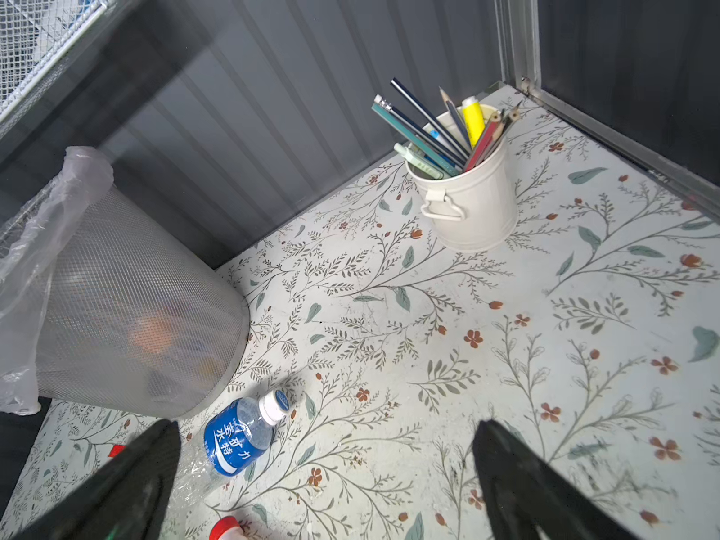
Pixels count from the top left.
<question>What's nearer the camera in this picture, the spot at pixel (366, 239) or the spot at pixel (498, 123)?</question>
<answer>spot at pixel (498, 123)</answer>
<question>Relative to the camera, is the spot at pixel (581, 97) nearer than the spot at pixel (130, 44)?</question>
<answer>no</answer>
<question>how about the spot at pixel (455, 380), is it farther than 20 inches from the camera</question>
<answer>no</answer>
<question>Is the spot at pixel (18, 75) in excess of 20 inches from the lens?</question>
<answer>no</answer>
<question>What's the distance between the spot at pixel (498, 123) and the spot at pixel (18, 75) (inches)?</question>
<answer>18.9</answer>
<question>How far back from the lens is the spot at pixel (289, 318) (inches)?</question>
<answer>17.4</answer>
